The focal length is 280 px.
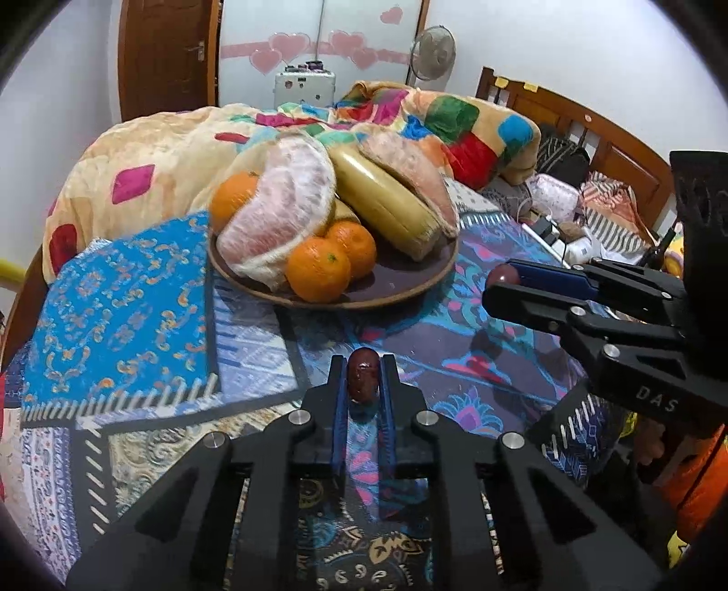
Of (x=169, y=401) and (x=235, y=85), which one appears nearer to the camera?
(x=169, y=401)

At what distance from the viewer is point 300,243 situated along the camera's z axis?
14.0 centimetres

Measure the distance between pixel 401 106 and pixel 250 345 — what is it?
840mm

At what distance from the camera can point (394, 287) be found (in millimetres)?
174

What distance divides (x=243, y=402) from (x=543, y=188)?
1034 mm

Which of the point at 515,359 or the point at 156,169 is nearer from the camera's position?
the point at 515,359

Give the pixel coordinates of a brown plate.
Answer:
(401,282)

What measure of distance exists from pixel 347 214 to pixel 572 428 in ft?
0.657

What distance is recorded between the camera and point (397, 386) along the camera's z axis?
0.317 feet

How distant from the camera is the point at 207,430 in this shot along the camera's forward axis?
0.108 m

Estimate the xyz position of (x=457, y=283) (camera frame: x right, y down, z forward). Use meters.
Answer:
(0.069, -0.007, 0.201)

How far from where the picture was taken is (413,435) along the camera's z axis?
73mm

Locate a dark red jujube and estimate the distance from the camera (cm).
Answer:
[362,376], 11.8 cm

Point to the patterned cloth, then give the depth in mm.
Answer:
[137, 291], 162 mm

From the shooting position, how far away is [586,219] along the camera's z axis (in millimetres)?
722

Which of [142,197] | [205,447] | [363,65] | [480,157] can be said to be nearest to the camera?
[205,447]

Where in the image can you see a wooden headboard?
(592, 127)

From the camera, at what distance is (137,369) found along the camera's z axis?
0.121 metres

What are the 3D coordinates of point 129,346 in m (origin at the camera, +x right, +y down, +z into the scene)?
(-0.152, 0.034, 0.130)

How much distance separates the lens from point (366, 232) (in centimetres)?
17.2

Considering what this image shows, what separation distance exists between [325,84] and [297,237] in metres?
1.673
